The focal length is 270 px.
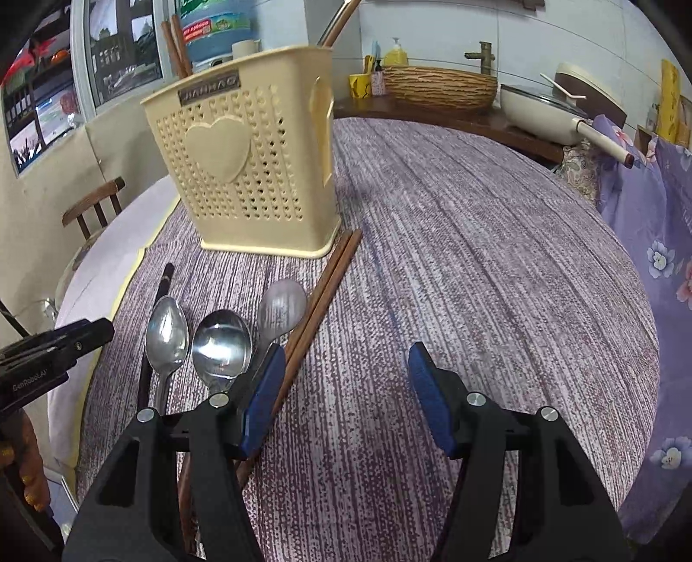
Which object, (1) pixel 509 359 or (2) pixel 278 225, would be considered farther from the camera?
(2) pixel 278 225

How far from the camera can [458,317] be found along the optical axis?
0.530 ft

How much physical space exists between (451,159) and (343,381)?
1.158 feet

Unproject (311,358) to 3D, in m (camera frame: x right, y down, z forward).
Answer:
(-0.020, 0.046, 0.150)

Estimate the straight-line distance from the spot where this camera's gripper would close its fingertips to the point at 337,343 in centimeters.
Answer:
2.7

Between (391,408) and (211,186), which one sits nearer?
(391,408)

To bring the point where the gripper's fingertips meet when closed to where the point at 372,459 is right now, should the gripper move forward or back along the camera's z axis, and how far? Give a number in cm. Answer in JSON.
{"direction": "back", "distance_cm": 2.2}

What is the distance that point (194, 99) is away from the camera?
0.398 feet

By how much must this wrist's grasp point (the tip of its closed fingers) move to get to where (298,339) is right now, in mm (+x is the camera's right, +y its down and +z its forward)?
(-29, -1, 25)

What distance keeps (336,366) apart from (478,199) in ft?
0.791

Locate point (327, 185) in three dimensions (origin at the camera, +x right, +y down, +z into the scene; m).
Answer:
(-0.014, -0.072, 0.195)

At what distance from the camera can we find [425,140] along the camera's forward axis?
0.417m

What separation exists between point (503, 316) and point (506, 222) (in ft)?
0.409

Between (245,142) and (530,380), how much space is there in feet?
0.753

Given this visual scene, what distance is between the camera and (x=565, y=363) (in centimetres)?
12.5

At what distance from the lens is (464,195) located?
270mm

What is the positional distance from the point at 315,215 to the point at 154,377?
165 millimetres

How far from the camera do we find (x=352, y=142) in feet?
1.356

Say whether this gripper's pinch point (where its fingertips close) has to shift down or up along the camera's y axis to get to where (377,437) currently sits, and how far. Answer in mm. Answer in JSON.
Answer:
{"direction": "down", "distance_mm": 42}

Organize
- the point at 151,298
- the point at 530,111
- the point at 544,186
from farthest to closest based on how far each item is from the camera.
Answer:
the point at 530,111, the point at 544,186, the point at 151,298

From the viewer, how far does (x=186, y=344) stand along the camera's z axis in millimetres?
154

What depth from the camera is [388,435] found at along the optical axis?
11.5 cm

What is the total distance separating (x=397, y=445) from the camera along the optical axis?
0.364 feet

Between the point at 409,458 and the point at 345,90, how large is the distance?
1.144m

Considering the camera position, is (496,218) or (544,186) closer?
(496,218)

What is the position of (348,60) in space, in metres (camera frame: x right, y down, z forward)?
(0.010, -0.891, 0.808)

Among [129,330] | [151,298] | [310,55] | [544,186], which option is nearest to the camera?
[310,55]
